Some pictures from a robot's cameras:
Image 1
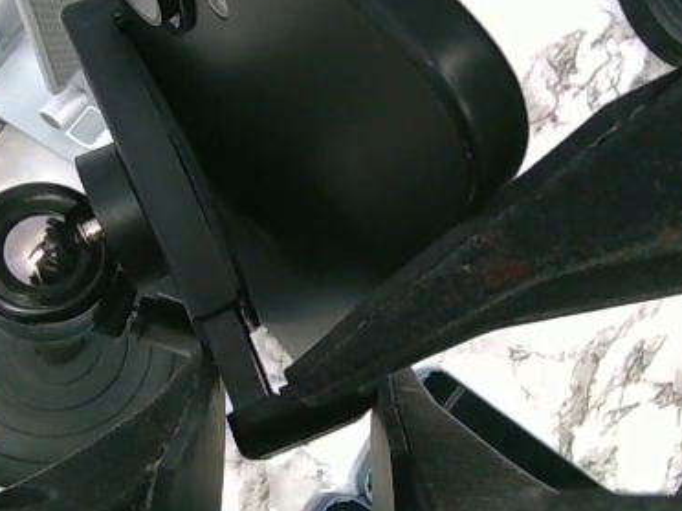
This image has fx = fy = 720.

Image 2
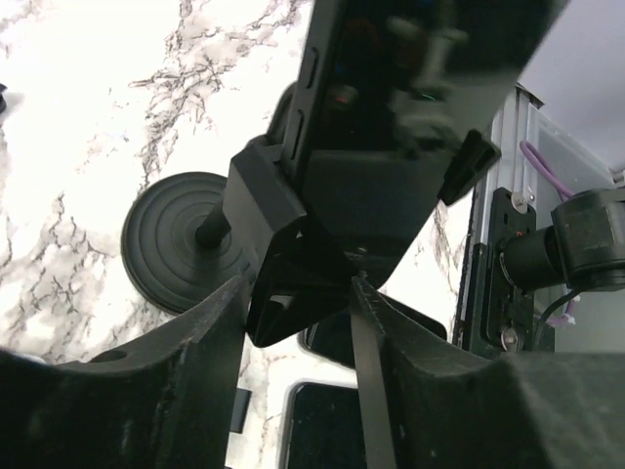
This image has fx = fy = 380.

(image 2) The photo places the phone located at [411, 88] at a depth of 10.2 cm.
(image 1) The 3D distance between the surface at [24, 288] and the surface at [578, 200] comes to 11.7 cm.
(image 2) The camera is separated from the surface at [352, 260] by 15.0 cm.
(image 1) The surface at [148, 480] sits 7.9 cm from the camera.
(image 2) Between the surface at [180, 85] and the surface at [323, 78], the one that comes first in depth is the surface at [323, 78].
